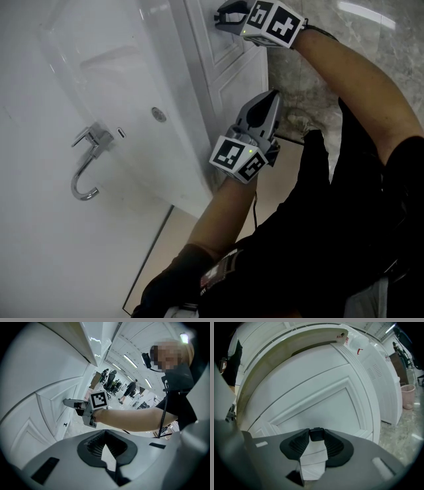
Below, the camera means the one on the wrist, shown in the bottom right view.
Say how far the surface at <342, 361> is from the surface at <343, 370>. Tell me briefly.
2.8cm
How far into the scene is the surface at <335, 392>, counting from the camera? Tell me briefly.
Depth: 14.2cm.
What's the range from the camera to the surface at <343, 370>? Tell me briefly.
Estimated at 11.0cm.
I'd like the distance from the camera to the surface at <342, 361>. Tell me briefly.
10.5cm from the camera.
